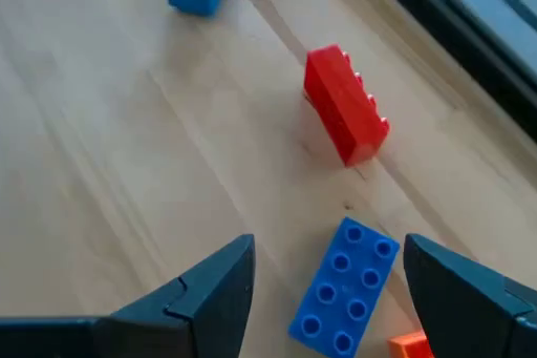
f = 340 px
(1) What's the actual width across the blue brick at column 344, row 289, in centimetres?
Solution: 3.2 cm
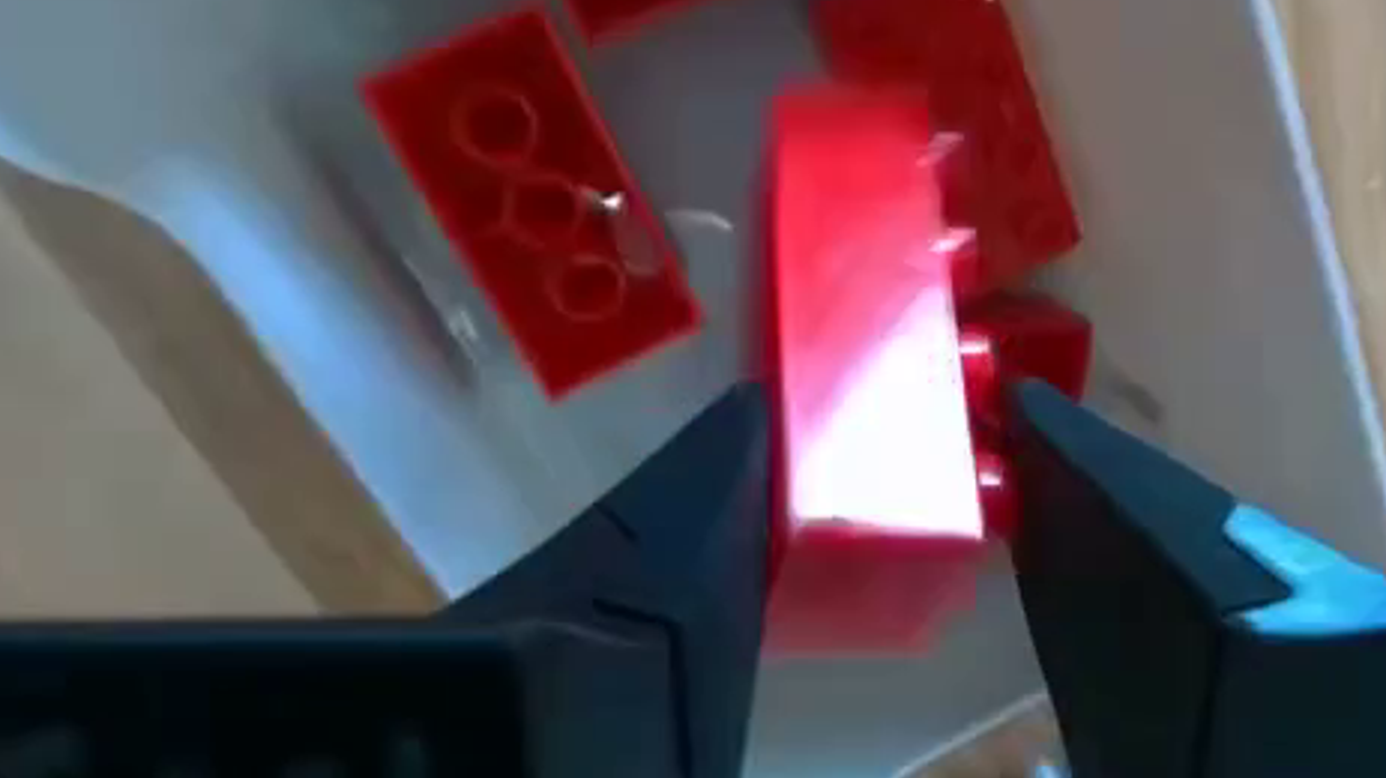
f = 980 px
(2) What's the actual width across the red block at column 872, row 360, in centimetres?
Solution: 2.1 cm
